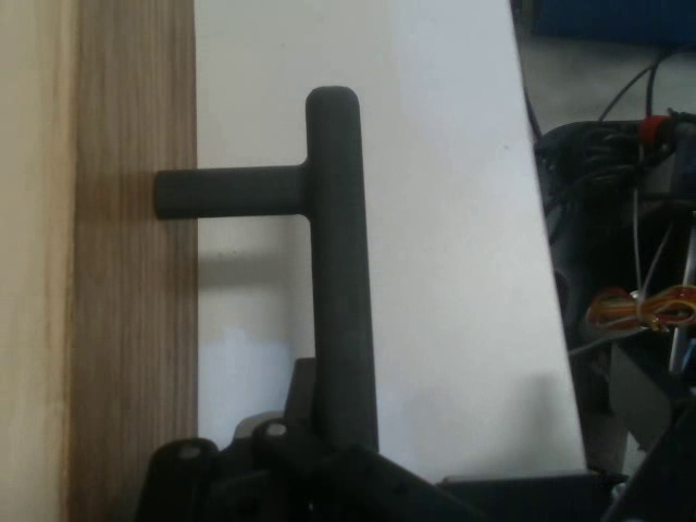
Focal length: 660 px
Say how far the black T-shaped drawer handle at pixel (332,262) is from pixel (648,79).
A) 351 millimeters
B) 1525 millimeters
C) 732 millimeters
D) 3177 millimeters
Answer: C
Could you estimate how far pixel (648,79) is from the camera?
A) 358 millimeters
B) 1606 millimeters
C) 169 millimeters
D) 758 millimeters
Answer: D
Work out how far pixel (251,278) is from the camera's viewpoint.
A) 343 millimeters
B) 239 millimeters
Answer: B
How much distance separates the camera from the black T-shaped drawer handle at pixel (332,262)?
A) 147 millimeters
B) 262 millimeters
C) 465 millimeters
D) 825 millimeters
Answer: A
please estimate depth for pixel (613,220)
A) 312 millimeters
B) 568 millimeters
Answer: B
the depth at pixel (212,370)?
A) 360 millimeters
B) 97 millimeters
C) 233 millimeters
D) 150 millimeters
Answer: C
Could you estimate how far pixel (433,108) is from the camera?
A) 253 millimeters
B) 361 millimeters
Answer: A
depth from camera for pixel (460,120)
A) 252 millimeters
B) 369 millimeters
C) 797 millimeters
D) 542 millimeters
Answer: A
